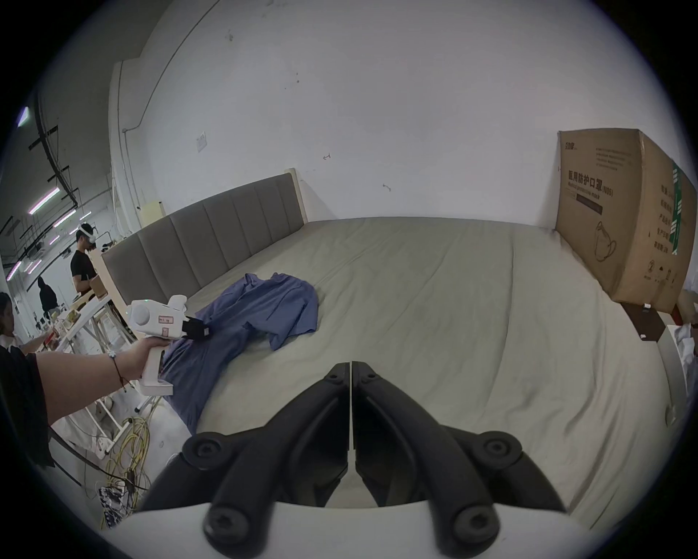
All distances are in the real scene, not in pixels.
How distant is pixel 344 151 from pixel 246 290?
0.903 metres

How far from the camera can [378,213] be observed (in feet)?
3.725

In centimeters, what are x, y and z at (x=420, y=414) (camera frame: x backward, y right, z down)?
(-6.1, 2.6, 4.8)

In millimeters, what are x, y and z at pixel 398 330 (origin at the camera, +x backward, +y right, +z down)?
(-392, 98, 100)

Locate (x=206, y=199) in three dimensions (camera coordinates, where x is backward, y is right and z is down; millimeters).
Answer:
(-734, -633, -355)

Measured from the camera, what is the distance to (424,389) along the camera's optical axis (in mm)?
274

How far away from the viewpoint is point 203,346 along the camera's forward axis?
0.399 m

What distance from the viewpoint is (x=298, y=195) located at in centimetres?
126.9

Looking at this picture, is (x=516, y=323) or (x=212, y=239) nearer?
(x=516, y=323)

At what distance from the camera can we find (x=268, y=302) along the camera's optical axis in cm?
53.3

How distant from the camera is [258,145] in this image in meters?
1.205

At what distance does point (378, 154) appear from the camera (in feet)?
3.106

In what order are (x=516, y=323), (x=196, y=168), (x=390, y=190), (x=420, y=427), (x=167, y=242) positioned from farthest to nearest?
(x=196, y=168) → (x=390, y=190) → (x=167, y=242) → (x=516, y=323) → (x=420, y=427)

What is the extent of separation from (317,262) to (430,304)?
0.436 m

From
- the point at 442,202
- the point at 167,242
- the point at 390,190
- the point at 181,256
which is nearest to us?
the point at 167,242

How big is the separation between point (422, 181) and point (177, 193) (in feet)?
10.188

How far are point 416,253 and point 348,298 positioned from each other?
11.94 inches

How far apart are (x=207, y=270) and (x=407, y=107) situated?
120.9cm

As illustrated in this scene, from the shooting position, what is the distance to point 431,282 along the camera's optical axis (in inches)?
19.92

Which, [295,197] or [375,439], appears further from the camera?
[295,197]

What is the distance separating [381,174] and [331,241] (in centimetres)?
48.0

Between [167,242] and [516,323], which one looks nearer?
[516,323]

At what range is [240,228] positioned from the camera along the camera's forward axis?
0.915 meters
